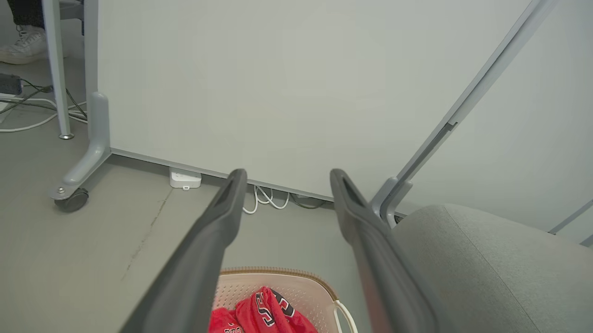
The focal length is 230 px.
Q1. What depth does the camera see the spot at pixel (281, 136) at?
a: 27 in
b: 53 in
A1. a

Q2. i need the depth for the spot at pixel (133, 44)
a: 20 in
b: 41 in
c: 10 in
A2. a

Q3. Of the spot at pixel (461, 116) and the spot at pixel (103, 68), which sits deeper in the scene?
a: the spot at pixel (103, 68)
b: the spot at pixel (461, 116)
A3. b

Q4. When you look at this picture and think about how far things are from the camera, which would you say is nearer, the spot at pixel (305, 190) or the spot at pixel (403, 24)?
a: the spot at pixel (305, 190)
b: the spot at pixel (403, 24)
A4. b

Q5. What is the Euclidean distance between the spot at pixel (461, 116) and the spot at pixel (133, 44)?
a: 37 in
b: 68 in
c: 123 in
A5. a

